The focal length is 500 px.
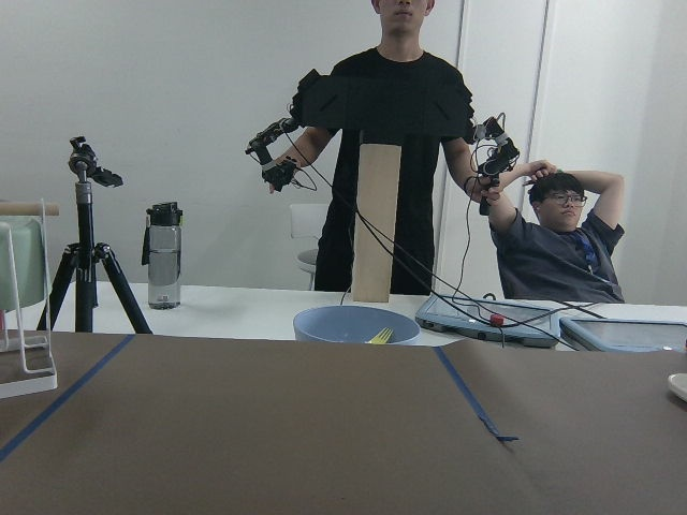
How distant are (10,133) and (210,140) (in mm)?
920

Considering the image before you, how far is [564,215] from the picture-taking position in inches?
74.83

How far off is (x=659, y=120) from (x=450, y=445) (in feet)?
9.23

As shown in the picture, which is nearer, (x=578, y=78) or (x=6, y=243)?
(x=6, y=243)

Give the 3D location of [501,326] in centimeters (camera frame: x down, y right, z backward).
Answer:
(13.5, 32.1, -101.7)

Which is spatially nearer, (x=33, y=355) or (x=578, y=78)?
(x=33, y=355)

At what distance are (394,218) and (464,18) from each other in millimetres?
1639

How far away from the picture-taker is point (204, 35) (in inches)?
91.70

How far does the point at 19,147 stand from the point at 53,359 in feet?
7.48

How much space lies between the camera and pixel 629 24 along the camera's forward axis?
2489 millimetres

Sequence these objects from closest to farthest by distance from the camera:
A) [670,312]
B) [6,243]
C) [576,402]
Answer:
[6,243]
[576,402]
[670,312]

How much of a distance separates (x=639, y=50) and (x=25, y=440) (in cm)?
300.4

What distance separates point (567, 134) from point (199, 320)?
2.24 metres

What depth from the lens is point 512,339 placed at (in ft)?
3.29

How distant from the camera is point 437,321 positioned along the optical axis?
1061mm

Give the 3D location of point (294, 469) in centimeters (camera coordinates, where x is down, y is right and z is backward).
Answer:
(16.1, -3.8, -38.6)

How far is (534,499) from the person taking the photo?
1.203 feet

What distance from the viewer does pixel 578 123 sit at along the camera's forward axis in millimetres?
2564

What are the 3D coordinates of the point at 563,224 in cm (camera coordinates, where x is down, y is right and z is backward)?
(-13.7, 83.7, -191.1)

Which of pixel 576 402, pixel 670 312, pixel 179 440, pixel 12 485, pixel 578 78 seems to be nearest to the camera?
pixel 12 485

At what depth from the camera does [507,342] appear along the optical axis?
1.01 meters

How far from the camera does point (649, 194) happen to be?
2677 millimetres

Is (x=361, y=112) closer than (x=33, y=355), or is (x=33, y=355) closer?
(x=33, y=355)
